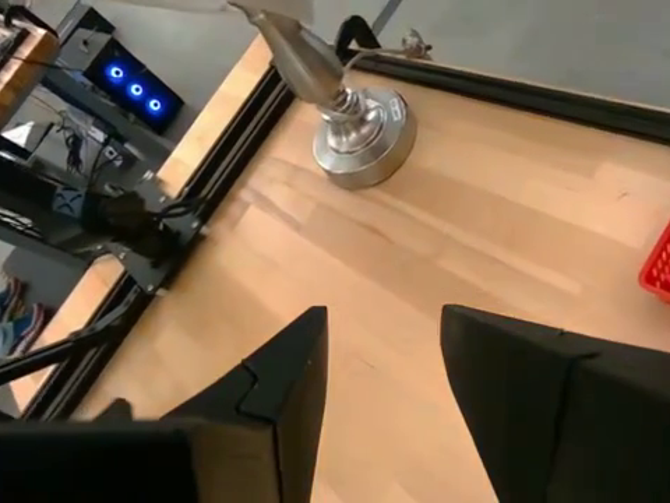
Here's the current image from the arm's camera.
| sensor-to-spot at pixel x=71, y=147 distance (metres) | 2.528 |
| camera-to-spot at pixel x=221, y=281 distance (metres) | 0.607 |
| nearest pick (the spot at pixel x=102, y=83, the spot at pixel x=440, y=213) | spot at pixel x=440, y=213 |
